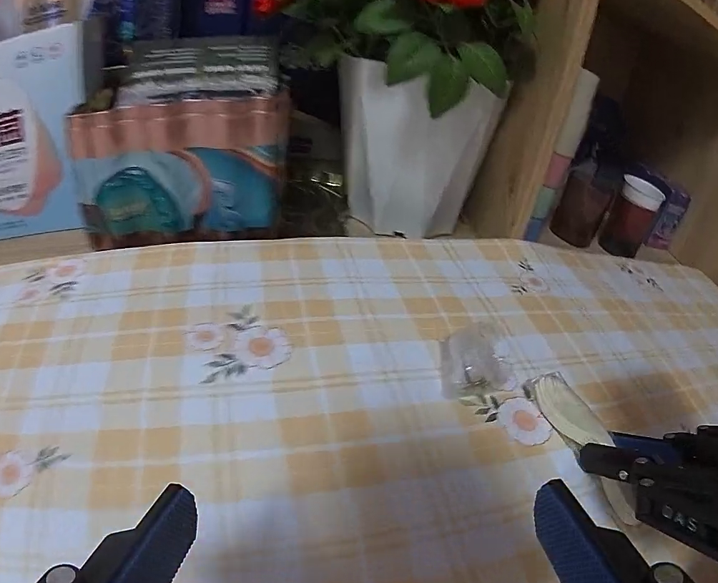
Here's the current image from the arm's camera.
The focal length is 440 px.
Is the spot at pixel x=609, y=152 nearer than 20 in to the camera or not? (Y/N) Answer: N
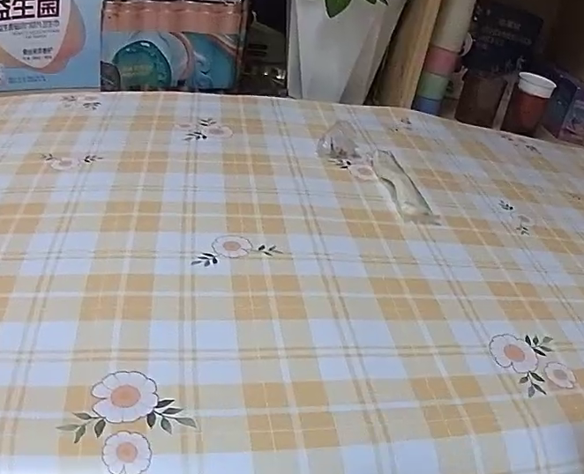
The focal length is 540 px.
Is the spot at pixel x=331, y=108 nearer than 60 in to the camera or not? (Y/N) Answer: Y
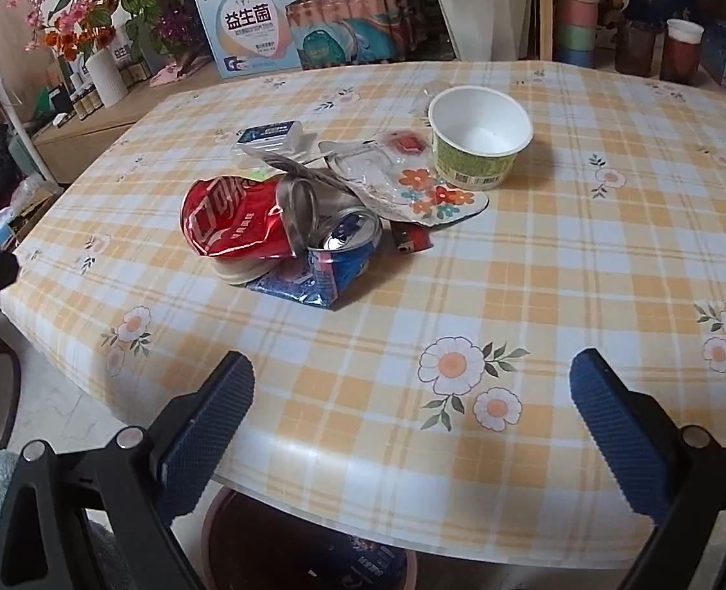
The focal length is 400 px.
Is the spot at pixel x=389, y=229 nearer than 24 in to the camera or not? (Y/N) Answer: Y
